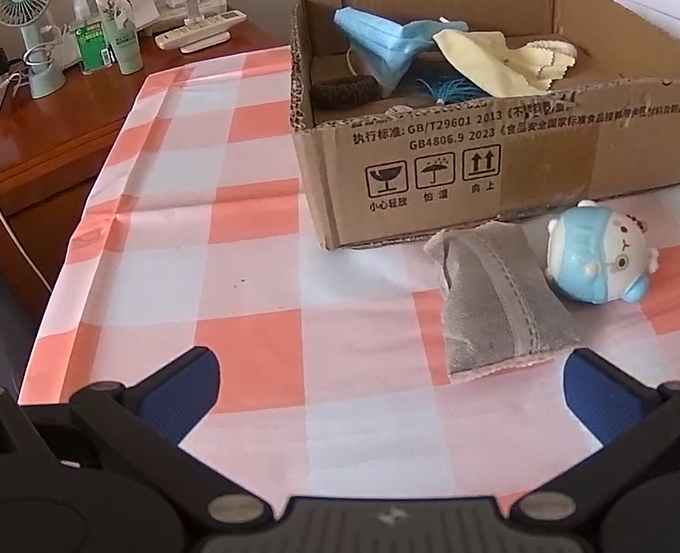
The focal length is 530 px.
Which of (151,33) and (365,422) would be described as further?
(151,33)

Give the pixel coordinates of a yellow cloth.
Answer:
(483, 62)

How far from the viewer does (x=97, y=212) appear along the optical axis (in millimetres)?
342

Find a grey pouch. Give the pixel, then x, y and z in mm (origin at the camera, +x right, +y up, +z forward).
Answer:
(494,296), at (66, -9, 222)

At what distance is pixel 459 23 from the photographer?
379 mm

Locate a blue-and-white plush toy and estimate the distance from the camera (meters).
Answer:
(597,257), 0.213 meters

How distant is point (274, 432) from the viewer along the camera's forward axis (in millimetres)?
220

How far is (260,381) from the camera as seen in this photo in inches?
9.42

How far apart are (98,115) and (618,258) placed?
59.6 cm

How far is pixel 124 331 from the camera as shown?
0.875ft

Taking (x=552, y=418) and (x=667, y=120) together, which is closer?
(x=552, y=418)

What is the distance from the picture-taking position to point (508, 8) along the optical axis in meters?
0.425

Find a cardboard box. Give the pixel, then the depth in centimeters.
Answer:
(539, 168), 26.0 centimeters

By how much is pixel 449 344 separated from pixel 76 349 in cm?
19.0

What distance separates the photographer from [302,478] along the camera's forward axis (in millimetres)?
203

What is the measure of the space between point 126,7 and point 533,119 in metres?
0.605

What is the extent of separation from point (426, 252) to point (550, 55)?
8.50 inches

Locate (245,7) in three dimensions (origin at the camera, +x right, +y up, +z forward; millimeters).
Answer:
(-198, 526, 944)

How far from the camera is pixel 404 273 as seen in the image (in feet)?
0.897

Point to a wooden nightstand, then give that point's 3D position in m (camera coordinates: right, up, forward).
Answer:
(64, 125), at (-0.350, 0.179, 0.582)

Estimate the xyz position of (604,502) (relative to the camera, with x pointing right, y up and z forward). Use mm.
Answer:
(34, -31, 60)

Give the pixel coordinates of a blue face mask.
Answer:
[383, 37]

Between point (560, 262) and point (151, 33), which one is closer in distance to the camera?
point (560, 262)
